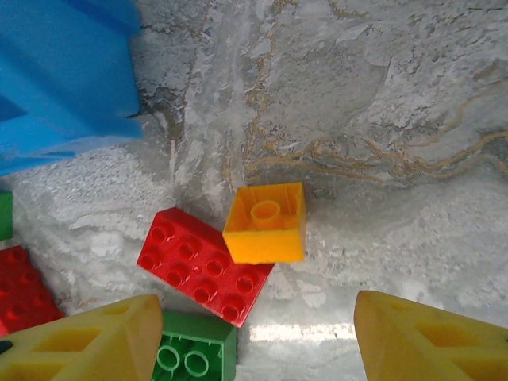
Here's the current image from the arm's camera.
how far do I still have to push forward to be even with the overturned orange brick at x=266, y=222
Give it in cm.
approximately 4.4 centimetres

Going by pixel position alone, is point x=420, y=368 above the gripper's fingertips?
no

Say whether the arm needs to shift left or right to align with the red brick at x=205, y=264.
left

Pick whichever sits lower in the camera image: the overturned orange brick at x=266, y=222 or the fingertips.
the fingertips

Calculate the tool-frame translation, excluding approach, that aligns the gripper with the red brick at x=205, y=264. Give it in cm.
left 2.4 centimetres; down 2.3 centimetres

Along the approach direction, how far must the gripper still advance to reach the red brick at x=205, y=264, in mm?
approximately 49 millimetres

